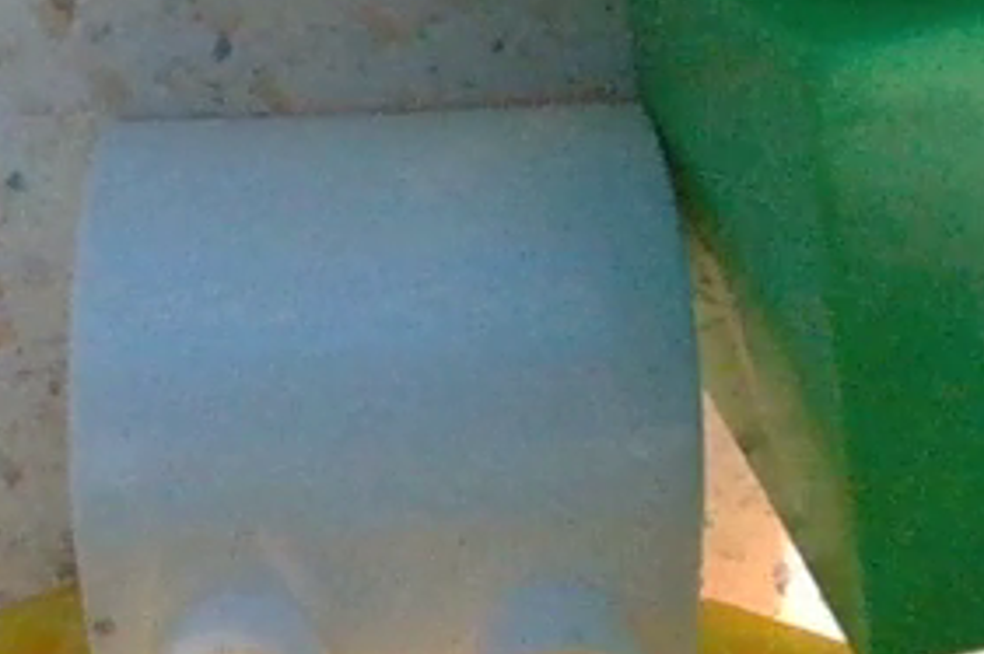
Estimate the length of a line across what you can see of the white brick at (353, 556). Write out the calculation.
Physical size ≈ 3.3 cm
Edges: (79, 560), (699, 553)
Size in pixels = sqrt((699 - 79)^2 + (560 - 553)^2) = 620 px
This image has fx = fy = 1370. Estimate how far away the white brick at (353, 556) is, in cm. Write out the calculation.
Distance from the camera = focal length * physical size / size in pixels = 1370 * 3.3 / 620 = 7.3 cm
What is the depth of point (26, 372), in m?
0.086
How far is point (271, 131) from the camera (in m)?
0.078
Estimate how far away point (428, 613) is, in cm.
7.3
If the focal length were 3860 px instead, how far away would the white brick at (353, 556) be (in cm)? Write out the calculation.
Distance from the camera = focal length * physical size / size in pixels = 3860 * 3.3 / 620 = 20.5 cm
